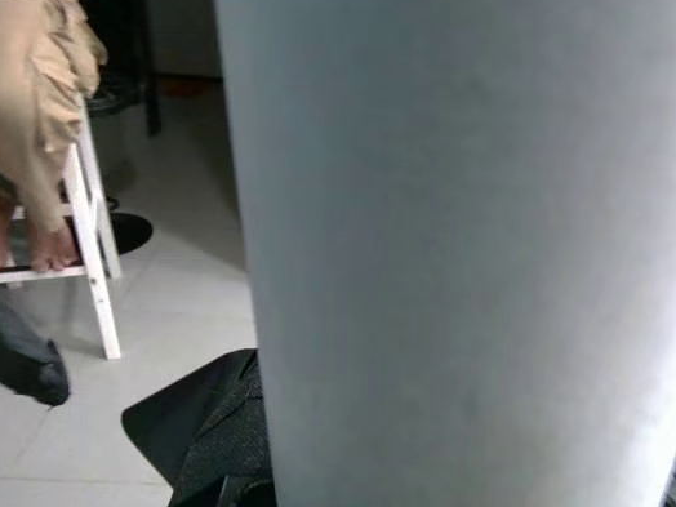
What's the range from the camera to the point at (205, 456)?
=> Depth: 6.8 cm.
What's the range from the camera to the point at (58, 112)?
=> Depth: 98.8 cm.
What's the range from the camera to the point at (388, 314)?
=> Depth: 5.0 cm.
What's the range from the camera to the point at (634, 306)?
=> Depth: 4.7 cm.
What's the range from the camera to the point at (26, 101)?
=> Depth: 96.1 cm.
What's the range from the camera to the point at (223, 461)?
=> Depth: 6.7 cm.
